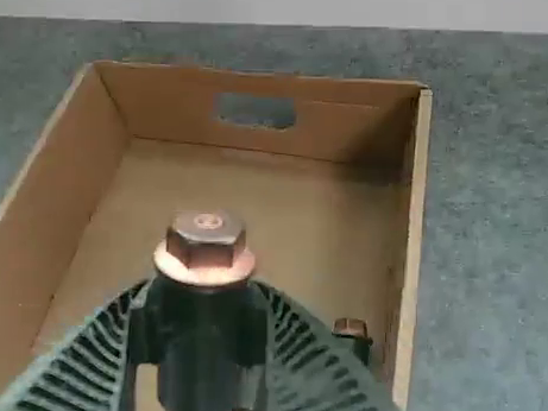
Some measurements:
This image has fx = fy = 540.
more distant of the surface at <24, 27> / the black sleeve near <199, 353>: the surface at <24, 27>
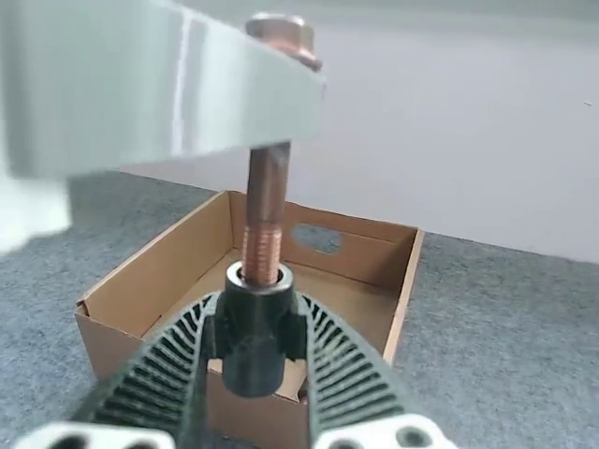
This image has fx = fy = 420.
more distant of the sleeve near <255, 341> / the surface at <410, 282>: the surface at <410, 282>
